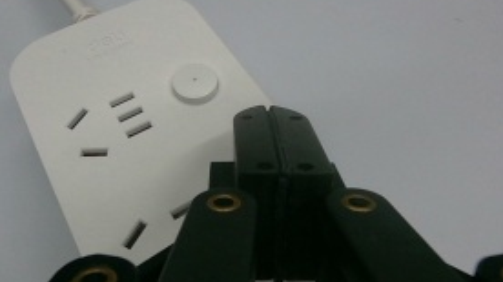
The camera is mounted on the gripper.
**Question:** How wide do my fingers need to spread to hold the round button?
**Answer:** 0.014 m

